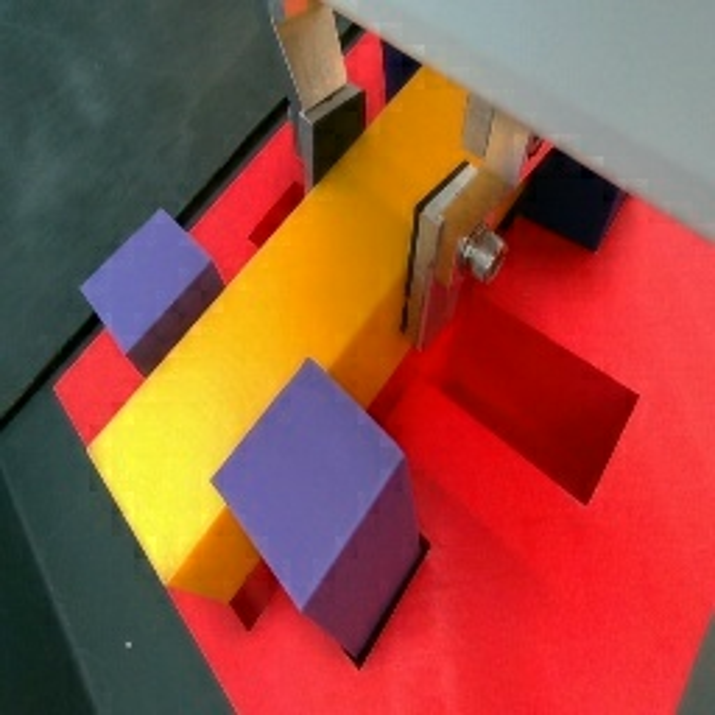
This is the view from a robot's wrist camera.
<question>Is it more than 50 cm from the camera to pixel column 255, row 230? Return JSON.</question>
<answer>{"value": false}</answer>
<question>How far are pixel column 171, row 79 and pixel column 590, row 358 from each other in cm? No need to be exact. Return JSON.</question>
<answer>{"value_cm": 31}</answer>
<question>How much is the distance from pixel column 540, row 604 to pixel column 389, row 668 in cm? No need to be exact. Return JSON.</question>
<answer>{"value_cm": 4}</answer>
<question>Please give distance of pixel column 230, row 618 from pixel column 397, row 342. In cm, please. No need to be exact. Return JSON.</question>
<answer>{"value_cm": 8}</answer>
<question>what is distance of pixel column 540, row 604 to the camera
In cm, please. No need to be exact. Return JSON.</question>
<answer>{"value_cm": 12}</answer>
